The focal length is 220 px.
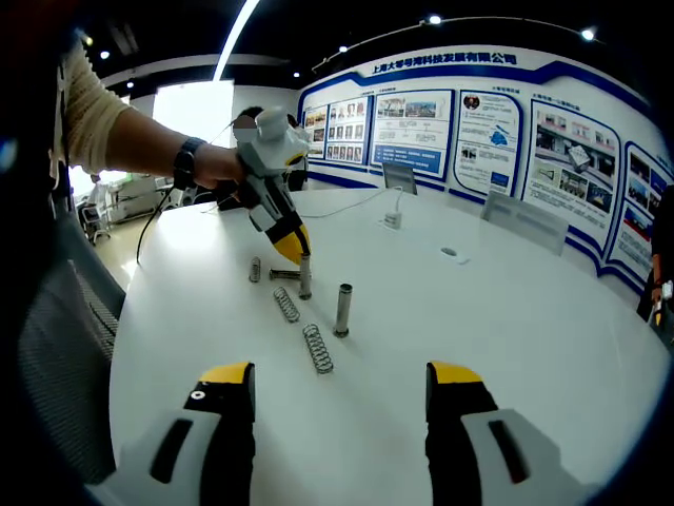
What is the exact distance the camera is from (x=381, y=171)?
8.925 ft

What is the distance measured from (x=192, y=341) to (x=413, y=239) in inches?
18.32

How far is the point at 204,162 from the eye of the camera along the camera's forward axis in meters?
0.218

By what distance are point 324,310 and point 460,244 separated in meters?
0.424

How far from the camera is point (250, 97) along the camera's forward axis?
10.833ft

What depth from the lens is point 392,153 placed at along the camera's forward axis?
2.494 meters

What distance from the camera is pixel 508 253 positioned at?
0.496 metres

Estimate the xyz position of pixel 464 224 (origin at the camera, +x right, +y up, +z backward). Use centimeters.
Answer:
(44.9, 13.2, -70.7)

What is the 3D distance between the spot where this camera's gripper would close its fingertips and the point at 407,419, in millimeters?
80

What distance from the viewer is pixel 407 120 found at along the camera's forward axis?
2.160 meters

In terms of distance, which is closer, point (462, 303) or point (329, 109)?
point (462, 303)

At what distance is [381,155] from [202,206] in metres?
2.523

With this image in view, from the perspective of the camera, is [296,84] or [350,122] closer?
[350,122]

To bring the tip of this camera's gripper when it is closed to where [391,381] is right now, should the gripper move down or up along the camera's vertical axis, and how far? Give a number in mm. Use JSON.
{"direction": "down", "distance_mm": 44}

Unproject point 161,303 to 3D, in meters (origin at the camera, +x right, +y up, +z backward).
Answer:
(-0.236, -0.056, -0.218)

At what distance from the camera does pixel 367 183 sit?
3010mm

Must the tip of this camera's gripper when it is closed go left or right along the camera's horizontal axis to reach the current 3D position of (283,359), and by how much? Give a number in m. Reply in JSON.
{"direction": "left", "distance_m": 0.056}

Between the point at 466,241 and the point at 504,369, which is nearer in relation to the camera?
the point at 504,369

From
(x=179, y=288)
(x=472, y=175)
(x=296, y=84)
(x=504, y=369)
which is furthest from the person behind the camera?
(x=296, y=84)

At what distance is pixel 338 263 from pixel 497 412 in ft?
1.055

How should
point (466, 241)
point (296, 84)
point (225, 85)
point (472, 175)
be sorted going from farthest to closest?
point (296, 84) → point (225, 85) → point (472, 175) → point (466, 241)

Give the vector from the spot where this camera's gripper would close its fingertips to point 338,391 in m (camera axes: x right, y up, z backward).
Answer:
(-0.006, -0.046, -0.034)

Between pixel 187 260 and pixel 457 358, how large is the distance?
42.2cm

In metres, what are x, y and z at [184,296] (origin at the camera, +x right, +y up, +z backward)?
(-0.207, -0.048, -0.239)

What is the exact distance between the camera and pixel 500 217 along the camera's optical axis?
79.5 centimetres

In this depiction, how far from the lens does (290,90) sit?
370.4 centimetres

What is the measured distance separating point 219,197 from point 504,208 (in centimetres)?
112.2
